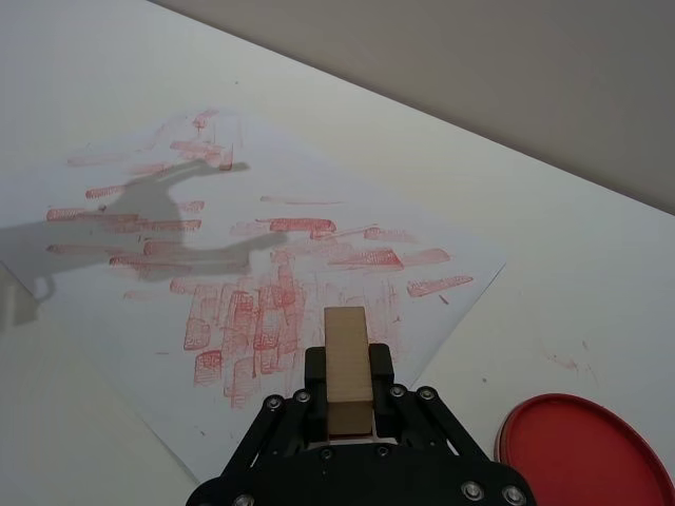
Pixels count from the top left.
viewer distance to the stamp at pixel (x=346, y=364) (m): 0.16
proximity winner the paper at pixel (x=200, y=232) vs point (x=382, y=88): paper at pixel (x=200, y=232)
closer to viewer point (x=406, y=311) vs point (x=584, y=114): point (x=406, y=311)
